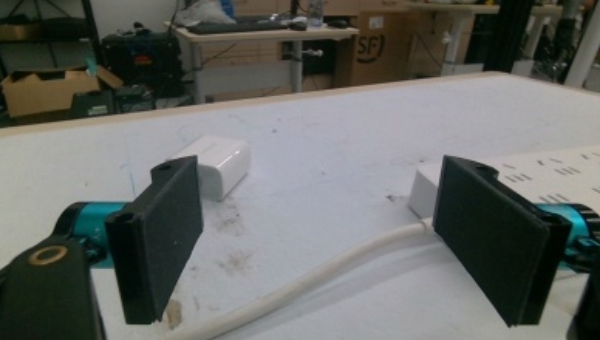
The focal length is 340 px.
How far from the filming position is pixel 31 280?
5.4 cm

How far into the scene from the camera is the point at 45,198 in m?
0.232

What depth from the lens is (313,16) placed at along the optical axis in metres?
1.639

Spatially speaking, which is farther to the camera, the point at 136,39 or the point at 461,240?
the point at 136,39

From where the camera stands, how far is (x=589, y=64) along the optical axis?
2034mm

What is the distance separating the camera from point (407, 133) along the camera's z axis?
363mm

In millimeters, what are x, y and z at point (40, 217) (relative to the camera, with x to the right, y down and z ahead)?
(-170, 31, 213)

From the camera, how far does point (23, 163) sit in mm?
275

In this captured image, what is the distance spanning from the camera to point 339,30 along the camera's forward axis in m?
1.629

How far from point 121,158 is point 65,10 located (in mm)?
2816

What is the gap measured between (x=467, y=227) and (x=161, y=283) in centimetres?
8.0

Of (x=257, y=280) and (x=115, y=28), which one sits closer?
(x=257, y=280)

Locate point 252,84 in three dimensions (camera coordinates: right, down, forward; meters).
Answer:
(-0.273, -0.493, 1.928)

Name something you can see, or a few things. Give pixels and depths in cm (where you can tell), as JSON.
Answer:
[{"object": "cord", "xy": [302, 285]}, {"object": "charger", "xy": [220, 164], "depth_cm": 23.0}]

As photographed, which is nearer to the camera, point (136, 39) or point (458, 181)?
point (458, 181)

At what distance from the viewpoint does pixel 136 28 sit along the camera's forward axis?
2357mm

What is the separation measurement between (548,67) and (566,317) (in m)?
3.119

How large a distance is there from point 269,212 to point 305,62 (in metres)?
2.645
